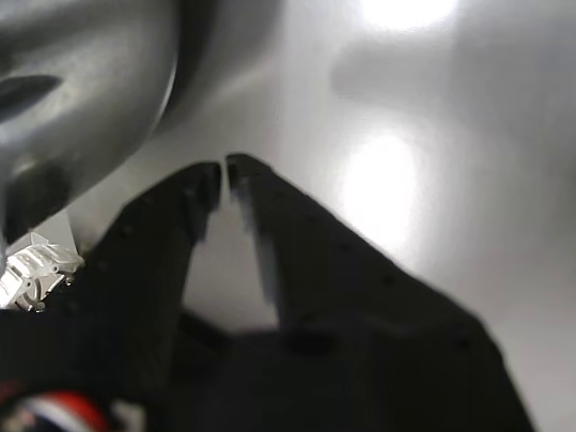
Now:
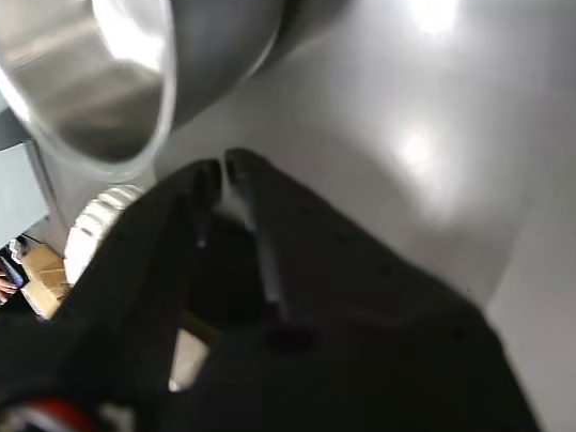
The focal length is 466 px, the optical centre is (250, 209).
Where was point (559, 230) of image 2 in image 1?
[537, 348]
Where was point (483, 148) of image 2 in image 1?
[444, 250]
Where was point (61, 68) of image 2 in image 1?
out of view
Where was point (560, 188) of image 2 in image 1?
[544, 304]
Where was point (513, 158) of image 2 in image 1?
[484, 266]
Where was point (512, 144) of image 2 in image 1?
[484, 249]
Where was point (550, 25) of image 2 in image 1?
[559, 88]
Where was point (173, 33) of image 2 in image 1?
out of view
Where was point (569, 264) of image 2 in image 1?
[544, 382]
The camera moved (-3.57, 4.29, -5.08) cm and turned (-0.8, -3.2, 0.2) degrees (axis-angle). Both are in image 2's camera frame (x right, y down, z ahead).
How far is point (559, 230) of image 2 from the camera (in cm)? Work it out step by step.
Same point in image 1: (537, 348)
Lens distortion: too large to triangulate
Depth by eye ≈ 19.3 cm
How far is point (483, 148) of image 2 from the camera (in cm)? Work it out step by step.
Same point in image 1: (444, 250)
Lens distortion: too large to triangulate
Depth by eye ≈ 20.3 cm
